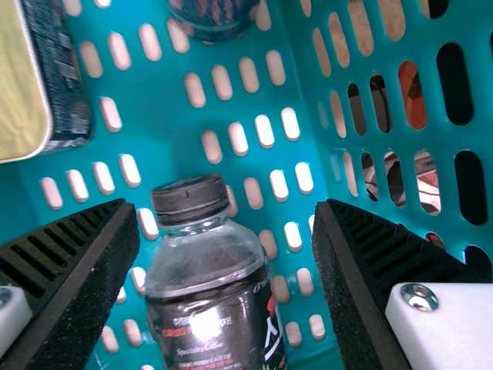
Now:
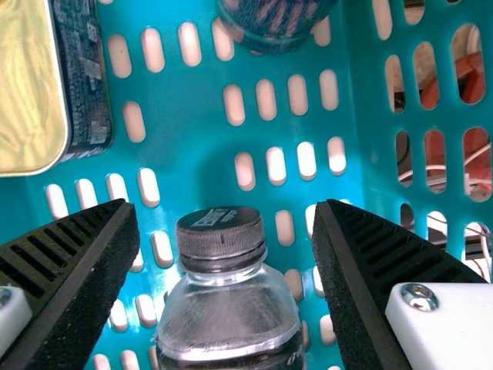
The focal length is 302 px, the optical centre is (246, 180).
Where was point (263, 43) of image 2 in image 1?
[208, 32]
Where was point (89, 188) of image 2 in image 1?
[79, 178]
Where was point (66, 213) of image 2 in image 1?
[61, 204]
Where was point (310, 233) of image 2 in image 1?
[276, 195]
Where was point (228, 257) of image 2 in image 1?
[194, 209]
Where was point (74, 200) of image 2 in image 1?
[66, 189]
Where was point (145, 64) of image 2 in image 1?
[114, 64]
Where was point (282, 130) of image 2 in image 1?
[239, 107]
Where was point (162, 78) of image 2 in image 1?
[130, 74]
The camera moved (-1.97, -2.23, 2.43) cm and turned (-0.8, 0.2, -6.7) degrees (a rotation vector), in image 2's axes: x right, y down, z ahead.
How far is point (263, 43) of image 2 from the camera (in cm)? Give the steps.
In image 1: (208, 32)
Lens distortion: small
Corrected for the turn = (208, 32) rotated by (0.8, -0.2, 6.7) degrees = (225, 23)
Disparity in x = 225 - 263 = -38 px
Pixels from centre = 225 - 246 = -21 px
Depth = (focal length × move right - pixels from centre × move ahead) / disparity = (302 × (-1.97) - (-21) × 2.43) / (-38) = (-594.94 - (-51.03)) / (-38) = -543.91 / (-38) = 14.3 cm
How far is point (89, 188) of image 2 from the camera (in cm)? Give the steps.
In image 1: (79, 178)
Lens distortion: small
Corrected for the turn = (79, 178) rotated by (0.8, -0.2, 6.7) degrees = (79, 154)
Disparity in y = 154 - 188 = -34 px
Pixels from centre = 154 - 180 = -26 px
Depth = (focal length × move down - pixels from centre × move ahead) / disparity = (302 × (-2.23) - (-26) × 2.43) / (-34) = (-673.46 - (-63.18)) / (-34) = -610.28 / (-34) = 17.9 cm
